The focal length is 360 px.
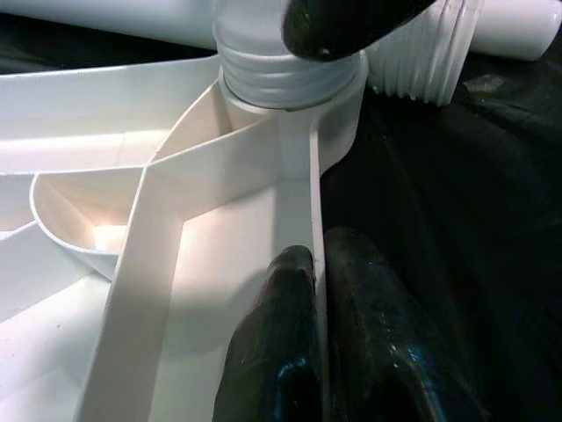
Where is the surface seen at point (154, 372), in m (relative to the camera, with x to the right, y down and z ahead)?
(-0.041, 0.051, 0.112)

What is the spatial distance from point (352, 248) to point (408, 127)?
0.110 metres

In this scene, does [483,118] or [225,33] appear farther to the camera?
[483,118]

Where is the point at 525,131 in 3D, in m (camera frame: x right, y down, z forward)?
(0.112, -0.037, 0.163)

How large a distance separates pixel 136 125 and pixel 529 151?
0.196 m

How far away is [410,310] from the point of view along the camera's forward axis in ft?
0.202

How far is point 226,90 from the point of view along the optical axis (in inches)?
5.65

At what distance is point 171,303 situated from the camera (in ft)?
0.427

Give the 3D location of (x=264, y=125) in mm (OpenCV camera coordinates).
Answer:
(-7, -32, 135)

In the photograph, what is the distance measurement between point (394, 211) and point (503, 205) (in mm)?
45

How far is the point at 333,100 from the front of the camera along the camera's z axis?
0.130 meters

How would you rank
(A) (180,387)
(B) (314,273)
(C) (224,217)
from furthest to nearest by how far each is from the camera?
(C) (224,217)
(A) (180,387)
(B) (314,273)

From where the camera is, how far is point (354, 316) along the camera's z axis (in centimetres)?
6.2

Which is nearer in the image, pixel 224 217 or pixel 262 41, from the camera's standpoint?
pixel 262 41

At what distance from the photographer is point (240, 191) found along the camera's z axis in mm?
154

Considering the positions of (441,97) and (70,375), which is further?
(441,97)

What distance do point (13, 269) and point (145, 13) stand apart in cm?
13.0

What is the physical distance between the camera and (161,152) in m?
0.142

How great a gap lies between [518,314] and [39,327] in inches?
6.79

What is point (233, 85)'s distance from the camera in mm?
137

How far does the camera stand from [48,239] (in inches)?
5.03

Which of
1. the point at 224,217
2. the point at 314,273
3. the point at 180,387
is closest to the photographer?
the point at 314,273
